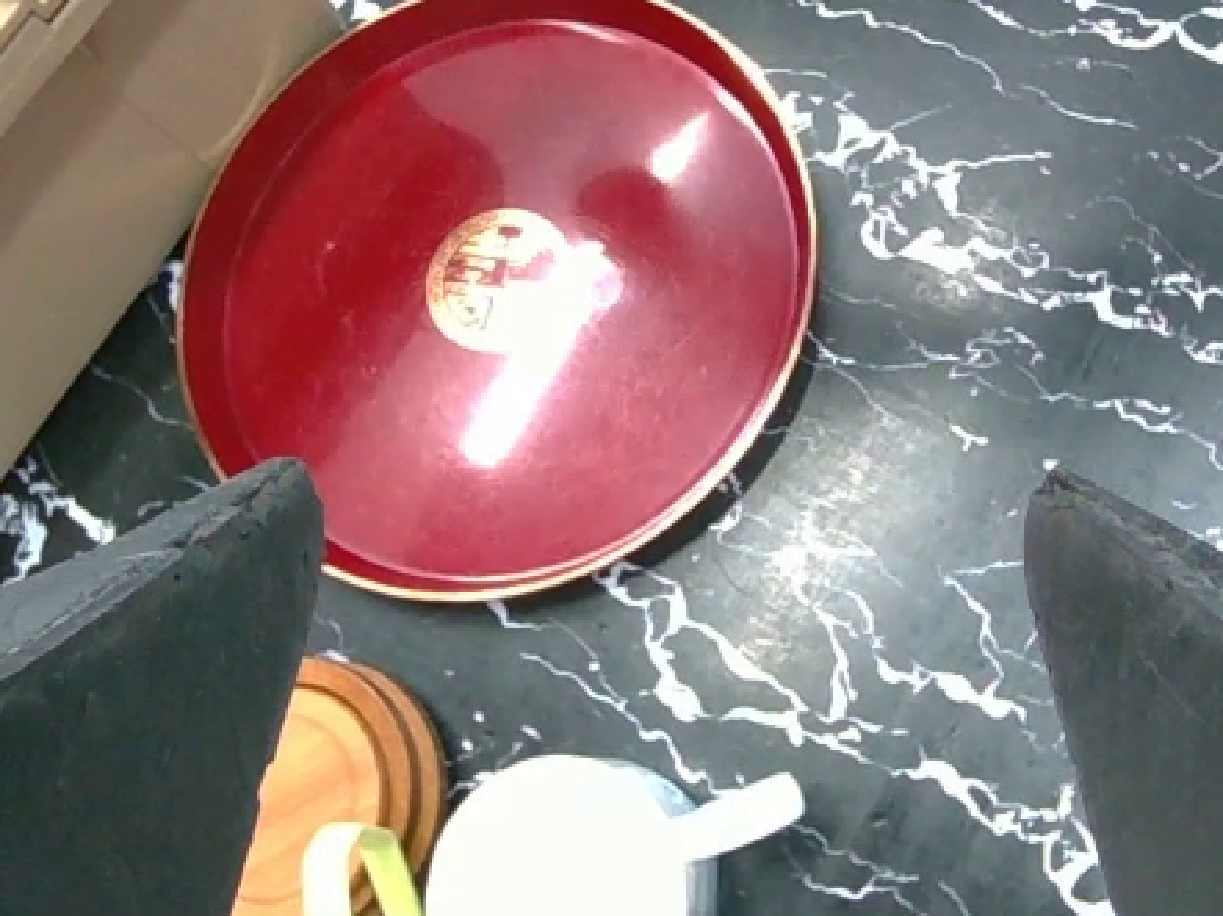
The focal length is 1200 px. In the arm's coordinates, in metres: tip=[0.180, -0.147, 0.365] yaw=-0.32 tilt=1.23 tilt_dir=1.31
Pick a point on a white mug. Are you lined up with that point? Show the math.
White mug: at (574, 859)
Spot straight below the gripper: (826, 687)
Gap right in the picture ≈ -0.079 m
Gap up in the picture ≈ -0.060 m
Picture right, in the arm's axes = (cos(yaw), sin(yaw)) = (cos(-0.32), sin(-0.32)) = (0.949, -0.315)
Picture up, in the arm's axes = (-sin(yaw), cos(yaw)) = (0.315, 0.949)
Move = gap right · picture right + gap up · picture up = -0.079 · (0.949, -0.315) + (-0.060) · (0.315, 0.949) = (-0.094, -0.032) m
Target = tip + move = (0.180, -0.147) + (-0.094, -0.032) = (0.086, -0.179) m
Distance to move = √((-0.094)² + (-0.032)²) = 0.099 m
Lined up (within 0.02 m)? 0.099 ≥ 0.02, so no
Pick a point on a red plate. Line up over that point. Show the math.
Red plate: at (491, 305)
Spot straight below the gripper: (826, 687)
Gap right in the picture ≈ -0.148 m
Gap up in the picture ≈ 0.172 m
Picture right, in the arm's axes = (cos(yaw), sin(yaw)) = (cos(-0.32), sin(-0.32)) = (0.949, -0.315)
Picture up, in the arm's axes = (-sin(yaw), cos(yaw)) = (0.315, 0.949)
Move = gap right · picture right + gap up · picture up = -0.148 · (0.949, -0.315) + 0.172 · (0.315, 0.949) = (-0.086, 0.210) m
Target = tip + move = (0.180, -0.147) + (-0.086, 0.210) = (0.094, 0.063) m
Distance to move = √((-0.086)² + 0.210²) = 0.227 m
Lined up before the move (within 0.02 m)? 0.227 ≥ 0.02, so no
